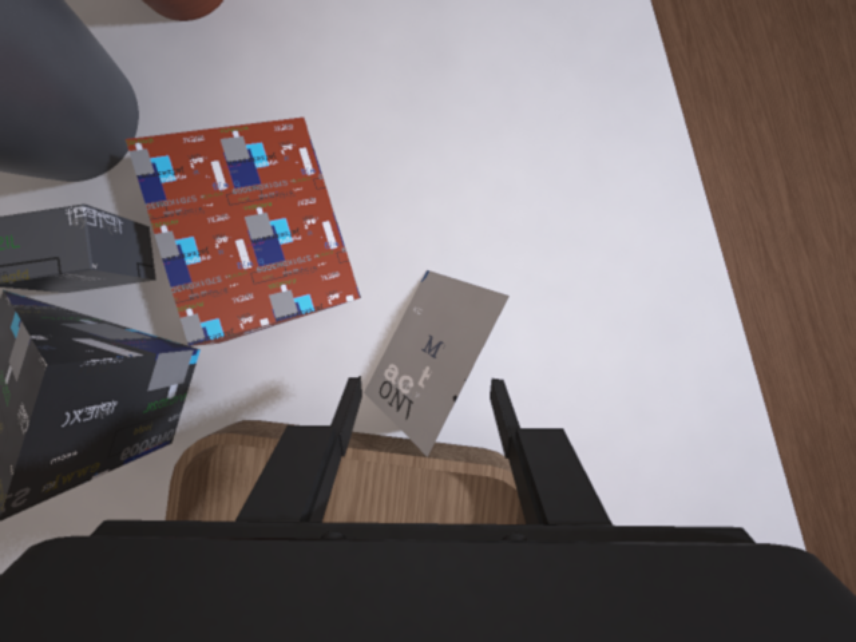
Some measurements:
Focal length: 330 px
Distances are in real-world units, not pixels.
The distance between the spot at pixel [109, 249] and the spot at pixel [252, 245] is 7.5cm.
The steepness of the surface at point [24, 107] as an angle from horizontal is 83 deg.
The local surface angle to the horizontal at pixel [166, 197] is 16 deg.
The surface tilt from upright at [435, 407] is 43 deg.
